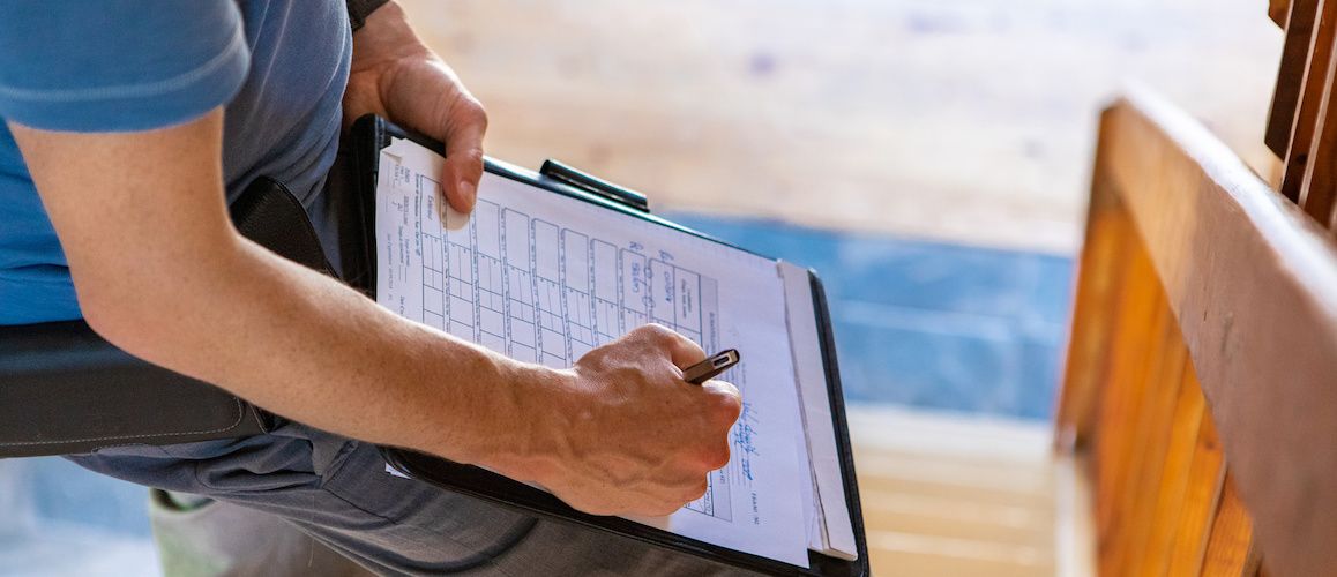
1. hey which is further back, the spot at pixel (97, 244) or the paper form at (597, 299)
The paper form at (597, 299)
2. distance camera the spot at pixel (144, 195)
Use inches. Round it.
Approx. 29 in
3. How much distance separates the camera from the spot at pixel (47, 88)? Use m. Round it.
Approx. 0.71 m
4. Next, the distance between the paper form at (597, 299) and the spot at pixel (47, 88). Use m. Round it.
Approx. 0.36 m
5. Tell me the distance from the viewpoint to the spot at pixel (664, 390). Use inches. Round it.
Approx. 36 in
